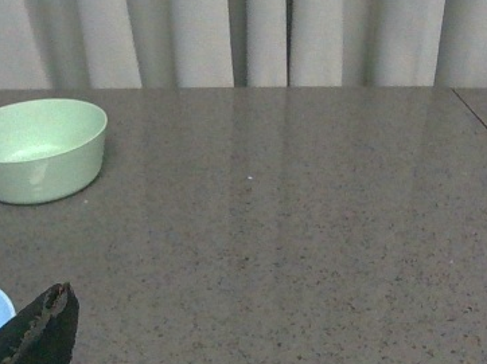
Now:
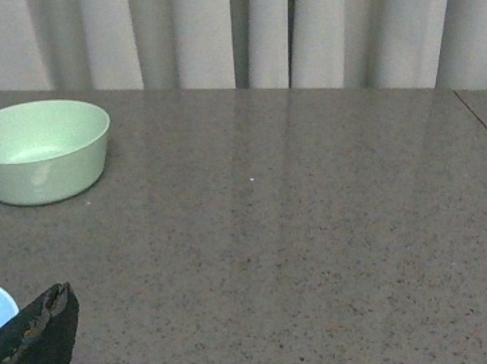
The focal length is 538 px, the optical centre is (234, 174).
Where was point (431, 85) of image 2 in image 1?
[429, 83]
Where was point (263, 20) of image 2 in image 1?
[261, 19]
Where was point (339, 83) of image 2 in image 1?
[338, 82]
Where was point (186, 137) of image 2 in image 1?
[184, 136]
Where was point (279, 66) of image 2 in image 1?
[277, 65]
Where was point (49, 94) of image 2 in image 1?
[46, 93]
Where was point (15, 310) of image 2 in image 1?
[12, 310]
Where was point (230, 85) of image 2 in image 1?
[228, 83]
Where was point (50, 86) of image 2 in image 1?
[48, 85]
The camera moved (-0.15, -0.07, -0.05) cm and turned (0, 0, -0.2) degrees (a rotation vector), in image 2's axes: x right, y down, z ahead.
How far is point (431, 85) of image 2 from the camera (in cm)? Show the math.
Match in image 1: (429, 83)
Lens distortion: small
Corrected for the turn = (429, 83) rotated by (0, 0, 0.2) degrees = (429, 84)
Shift in x = 429 - 431 = -2 px, too small to triangulate
Depth: about 62.1 cm
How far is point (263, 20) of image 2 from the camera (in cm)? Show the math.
Match in image 1: (261, 19)
Lens distortion: small
Corrected for the turn = (261, 19) rotated by (0, 0, 0.2) degrees = (262, 19)
Shift in x = 262 - 263 = -1 px, too small to triangulate
Depth: about 57.2 cm
